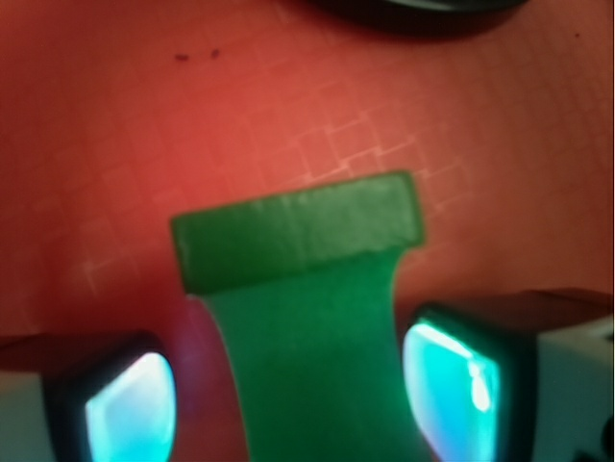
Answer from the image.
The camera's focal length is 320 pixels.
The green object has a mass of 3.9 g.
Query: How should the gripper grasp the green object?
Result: Center the two fingers on either side of its narrower part and close them gently.
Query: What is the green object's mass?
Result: 3.9 g
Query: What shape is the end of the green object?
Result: It is a wide, straight-edged rectangular bar.
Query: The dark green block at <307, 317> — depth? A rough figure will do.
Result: 7 cm
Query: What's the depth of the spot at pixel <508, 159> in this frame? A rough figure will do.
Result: 8 cm
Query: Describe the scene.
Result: A green object with a broad end and a narrower body lies on a red, patterned surface between two gripper fingers with shiny cyan highlights. Part of a dark, rounded object is visible at the top edge.
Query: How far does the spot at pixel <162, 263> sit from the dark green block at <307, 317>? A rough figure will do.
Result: 3 cm
